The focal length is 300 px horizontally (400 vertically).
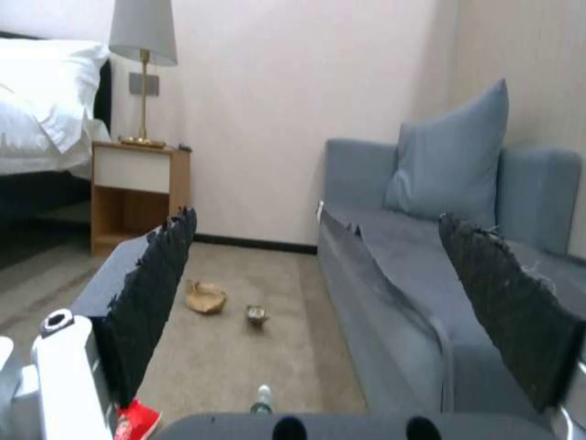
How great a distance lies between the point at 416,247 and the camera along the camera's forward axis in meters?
0.867

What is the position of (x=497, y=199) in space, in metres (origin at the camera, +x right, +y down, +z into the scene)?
(0.863, -0.072, 1.240)

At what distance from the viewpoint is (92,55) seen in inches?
65.90

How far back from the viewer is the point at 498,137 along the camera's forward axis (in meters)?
1.219

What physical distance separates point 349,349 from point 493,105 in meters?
0.979

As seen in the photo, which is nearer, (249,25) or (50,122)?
(50,122)

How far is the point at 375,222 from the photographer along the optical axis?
44.01 inches

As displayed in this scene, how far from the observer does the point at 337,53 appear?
1.855 meters

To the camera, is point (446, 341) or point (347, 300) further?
point (347, 300)

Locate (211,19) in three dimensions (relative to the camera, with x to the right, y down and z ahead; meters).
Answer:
(-0.494, -0.929, 1.802)

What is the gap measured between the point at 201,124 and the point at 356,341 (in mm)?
1461

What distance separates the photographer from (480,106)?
1.266 metres

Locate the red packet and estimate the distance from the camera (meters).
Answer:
[135, 421], 0.624 meters

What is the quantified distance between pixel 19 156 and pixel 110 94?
0.840 m

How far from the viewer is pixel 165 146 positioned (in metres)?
1.597

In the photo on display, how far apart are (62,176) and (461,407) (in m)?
1.729

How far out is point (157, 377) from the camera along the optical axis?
2.656 feet

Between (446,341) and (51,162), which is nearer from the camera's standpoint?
(446,341)

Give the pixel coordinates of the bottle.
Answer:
(264, 396)
